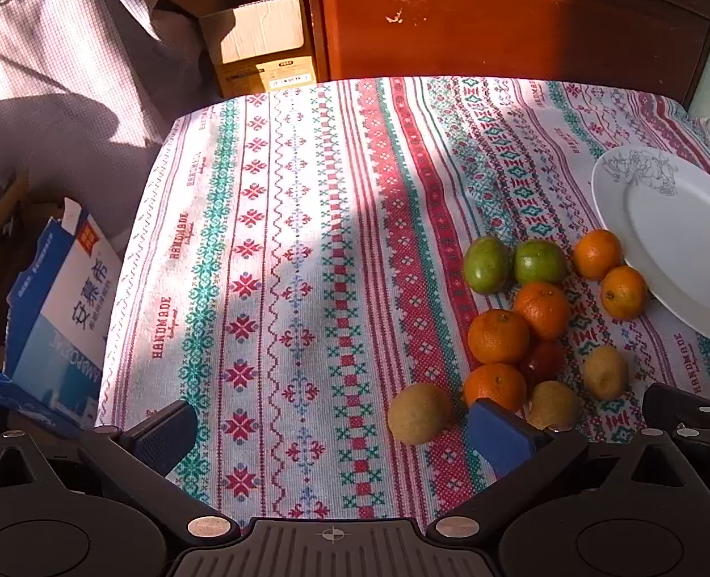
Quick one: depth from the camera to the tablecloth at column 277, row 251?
26.3 centimetres
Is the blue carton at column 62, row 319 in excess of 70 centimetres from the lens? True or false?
false
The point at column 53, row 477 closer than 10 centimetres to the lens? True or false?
true
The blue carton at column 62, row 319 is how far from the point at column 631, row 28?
69.4 centimetres
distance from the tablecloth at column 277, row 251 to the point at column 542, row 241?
16.1 centimetres
